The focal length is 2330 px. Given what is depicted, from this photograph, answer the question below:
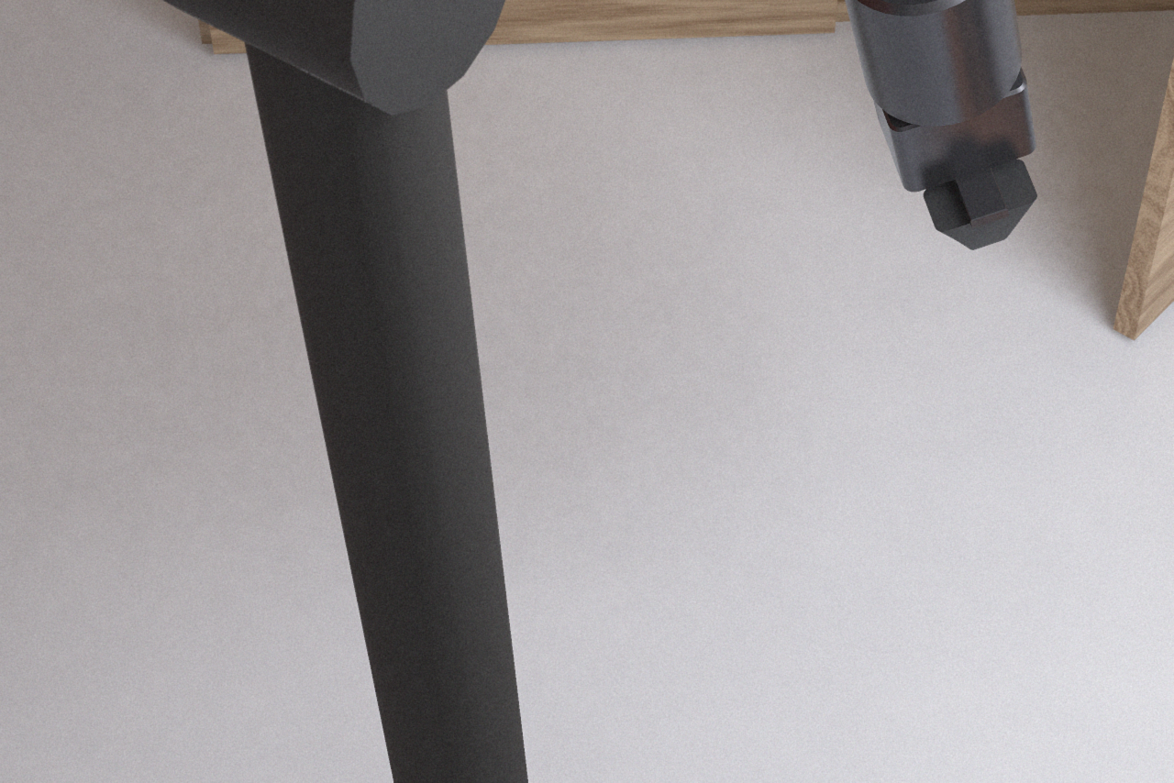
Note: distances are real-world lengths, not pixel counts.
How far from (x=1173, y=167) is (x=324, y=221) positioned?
73.7 centimetres

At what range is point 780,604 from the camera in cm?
119.7

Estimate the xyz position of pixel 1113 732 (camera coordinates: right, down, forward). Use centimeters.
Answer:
(25.8, 16.7, 114.1)

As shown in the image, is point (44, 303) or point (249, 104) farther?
point (249, 104)

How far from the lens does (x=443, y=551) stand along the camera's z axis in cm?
70.2

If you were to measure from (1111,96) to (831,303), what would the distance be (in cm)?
26.3

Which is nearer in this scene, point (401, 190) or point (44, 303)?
point (401, 190)

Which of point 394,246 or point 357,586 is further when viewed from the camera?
point 357,586

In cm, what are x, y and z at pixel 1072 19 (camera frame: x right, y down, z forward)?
(31.7, -24.3, 152.4)

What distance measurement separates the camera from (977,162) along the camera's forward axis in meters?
0.967

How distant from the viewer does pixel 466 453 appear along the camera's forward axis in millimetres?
678

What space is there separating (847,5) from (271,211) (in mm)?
583

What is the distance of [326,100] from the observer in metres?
0.561

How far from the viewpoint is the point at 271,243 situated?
138.4 cm

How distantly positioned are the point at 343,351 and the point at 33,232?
0.809m

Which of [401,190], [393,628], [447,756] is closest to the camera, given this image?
[401,190]

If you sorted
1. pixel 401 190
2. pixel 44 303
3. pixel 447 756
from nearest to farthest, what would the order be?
pixel 401 190 → pixel 447 756 → pixel 44 303

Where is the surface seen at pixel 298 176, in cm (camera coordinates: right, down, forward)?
(-7.2, -5.4, 58.6)

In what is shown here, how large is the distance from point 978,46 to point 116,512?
22.30 inches

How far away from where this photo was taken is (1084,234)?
4.540 ft

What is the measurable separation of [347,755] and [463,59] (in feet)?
2.081

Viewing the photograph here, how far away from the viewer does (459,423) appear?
666 mm

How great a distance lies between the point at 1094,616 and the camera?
3.903 feet
